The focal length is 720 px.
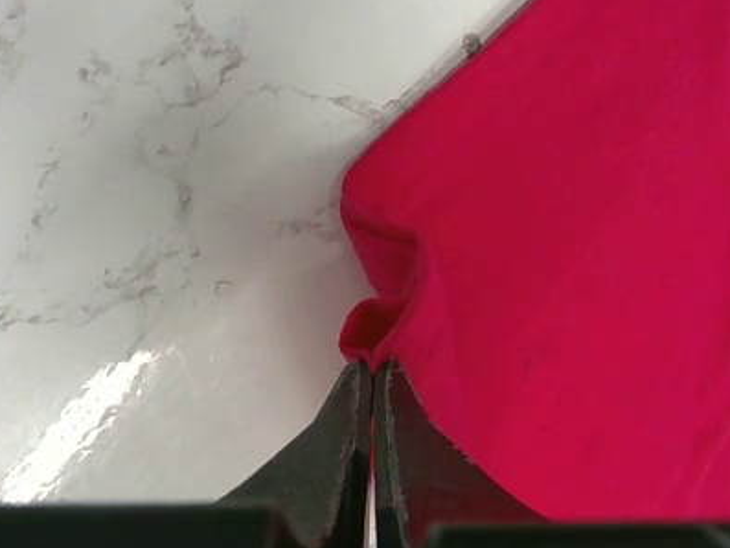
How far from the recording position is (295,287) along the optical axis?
7.55 inches

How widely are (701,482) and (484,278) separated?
0.489 feet

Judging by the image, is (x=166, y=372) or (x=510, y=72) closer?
(x=166, y=372)

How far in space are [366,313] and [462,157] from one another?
0.055m

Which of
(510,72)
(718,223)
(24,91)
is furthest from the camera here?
(718,223)

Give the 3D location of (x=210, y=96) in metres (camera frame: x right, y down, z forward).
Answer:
(-0.036, -0.041, 0.170)

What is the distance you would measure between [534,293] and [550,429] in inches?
2.04

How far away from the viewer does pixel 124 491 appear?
0.605ft

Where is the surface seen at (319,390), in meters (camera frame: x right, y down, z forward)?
(-0.013, 0.033, 0.202)

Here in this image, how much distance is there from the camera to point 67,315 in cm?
16.8

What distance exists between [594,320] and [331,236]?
105 millimetres

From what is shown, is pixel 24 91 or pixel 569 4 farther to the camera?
pixel 569 4

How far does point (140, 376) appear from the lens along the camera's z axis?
0.179 metres

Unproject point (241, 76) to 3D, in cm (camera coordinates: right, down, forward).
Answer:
(-2.9, -4.7, 17.3)

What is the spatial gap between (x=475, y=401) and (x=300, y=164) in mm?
97

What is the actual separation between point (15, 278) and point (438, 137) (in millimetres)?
112

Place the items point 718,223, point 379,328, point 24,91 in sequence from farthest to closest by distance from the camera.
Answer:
point 718,223
point 379,328
point 24,91

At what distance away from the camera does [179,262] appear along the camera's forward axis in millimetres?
177

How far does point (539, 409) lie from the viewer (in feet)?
0.797

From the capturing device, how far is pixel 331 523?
0.231ft

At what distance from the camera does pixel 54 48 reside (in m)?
0.154

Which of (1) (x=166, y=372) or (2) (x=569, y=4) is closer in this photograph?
(1) (x=166, y=372)

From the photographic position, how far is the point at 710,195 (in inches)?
9.96
